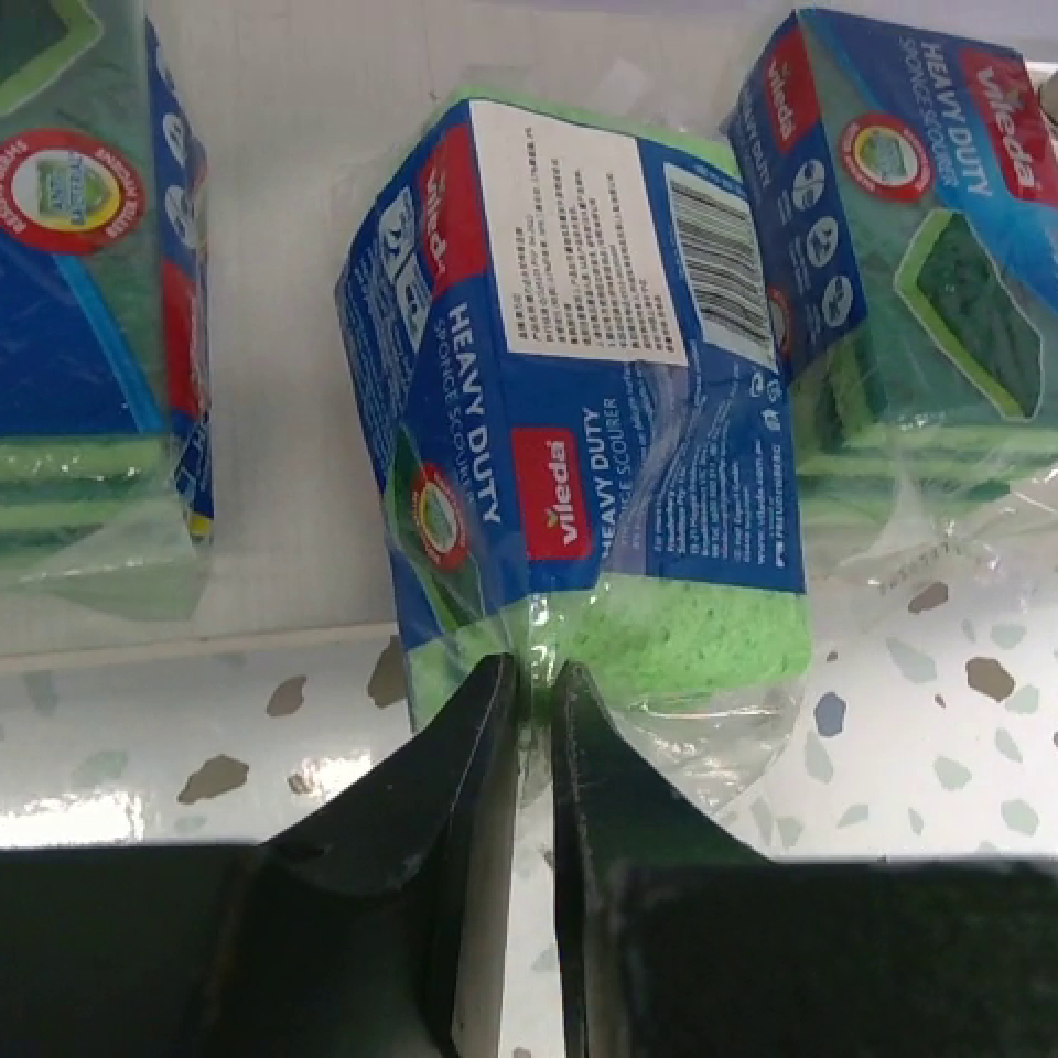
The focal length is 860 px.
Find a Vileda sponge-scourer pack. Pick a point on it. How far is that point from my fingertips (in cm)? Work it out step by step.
Where the fingertips would meet: pixel (535, 678), depth: about 14.8 cm
Vileda sponge-scourer pack: pixel (552, 292), depth: about 14.7 cm
Forward = object depth - fingertip depth = 14.7 - 14.8 = -0.1 cm
Right of the fingertips: about 0.3 cm
Down from the fingertips: about -6.6 cm
Straight-line distance = sqrt(forward^2 + right^2 + down^2) = sqrt((-0.1)^2 + 0.3^2 + (-6.6)^2) = 6.6 cm
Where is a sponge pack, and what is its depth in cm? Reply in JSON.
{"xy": [36, 457], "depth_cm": 14.2}
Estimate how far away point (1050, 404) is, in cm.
19.2
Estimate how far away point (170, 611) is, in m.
0.187
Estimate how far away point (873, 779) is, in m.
0.294
